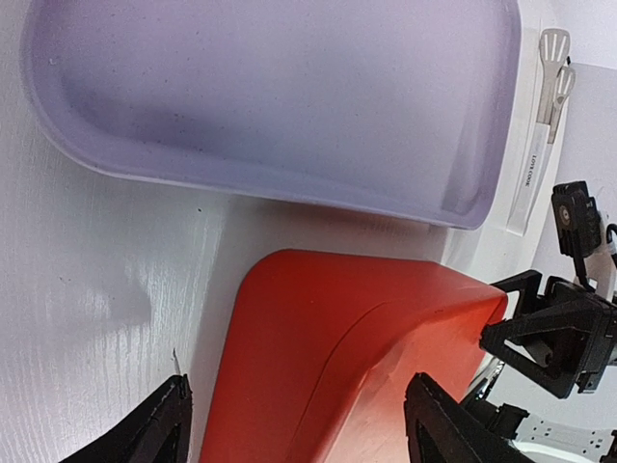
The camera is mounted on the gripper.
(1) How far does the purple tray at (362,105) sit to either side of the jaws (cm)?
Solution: I'd say 2.8 cm to the right.
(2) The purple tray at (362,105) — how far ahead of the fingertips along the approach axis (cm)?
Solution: Around 8.6 cm to go.
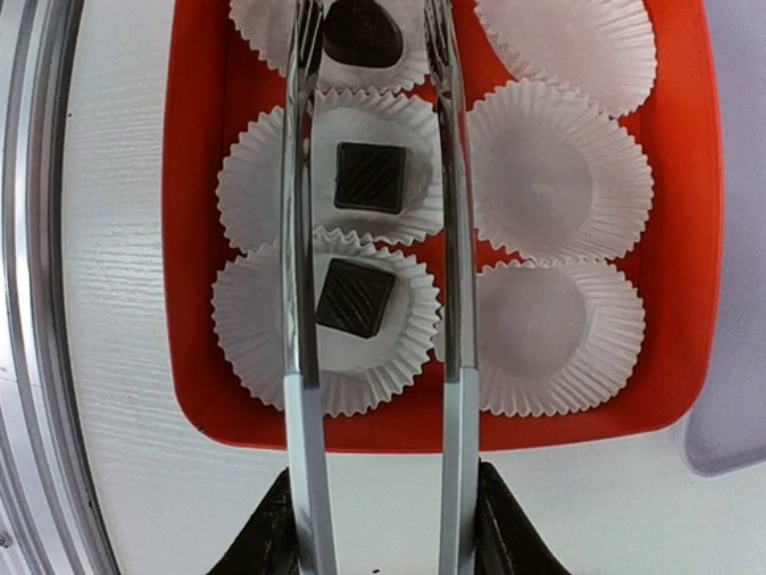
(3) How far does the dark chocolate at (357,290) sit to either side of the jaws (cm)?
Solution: I'd say 0.9 cm to the left.
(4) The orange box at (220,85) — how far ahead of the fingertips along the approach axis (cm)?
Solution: Around 12.3 cm to go.
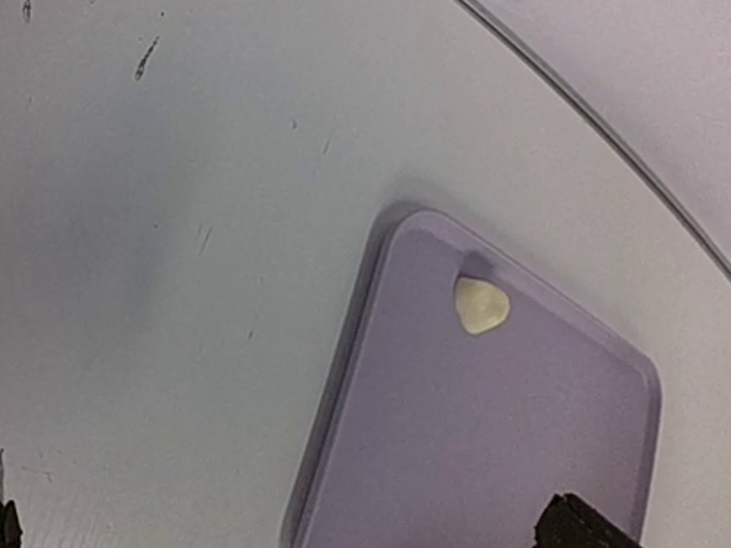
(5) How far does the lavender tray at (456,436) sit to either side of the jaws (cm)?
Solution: I'd say 9.8 cm to the right.
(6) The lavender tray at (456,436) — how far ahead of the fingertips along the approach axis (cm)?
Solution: Around 17.0 cm to go.
